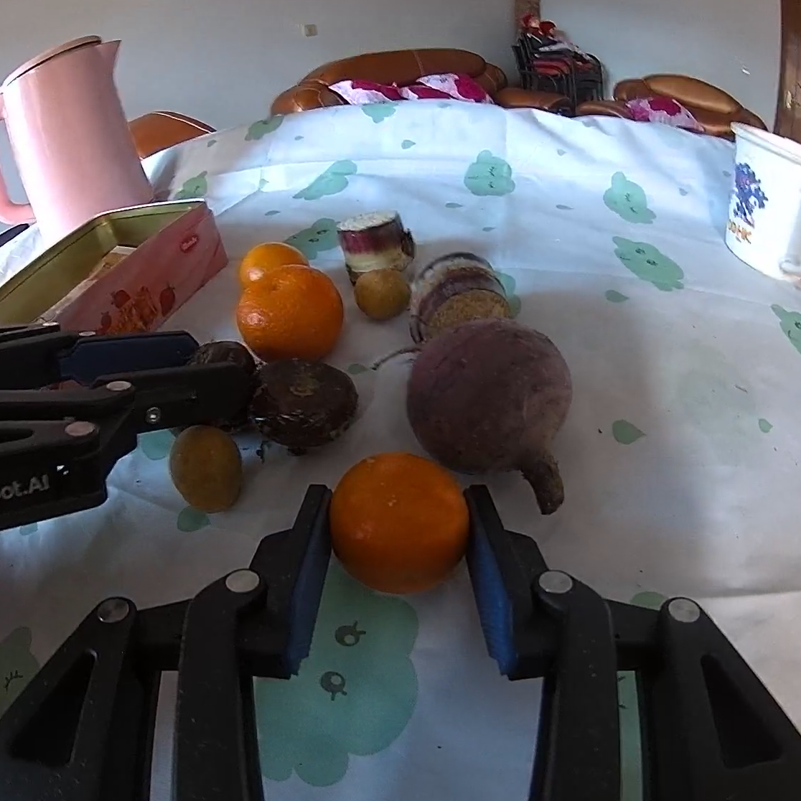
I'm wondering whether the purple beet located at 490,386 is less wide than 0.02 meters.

No

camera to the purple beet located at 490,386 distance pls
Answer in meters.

0.114 meters

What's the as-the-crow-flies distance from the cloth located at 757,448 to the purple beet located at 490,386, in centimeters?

12.3 centimeters

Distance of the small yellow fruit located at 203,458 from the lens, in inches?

5.1 inches

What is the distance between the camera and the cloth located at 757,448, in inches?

5.1 inches

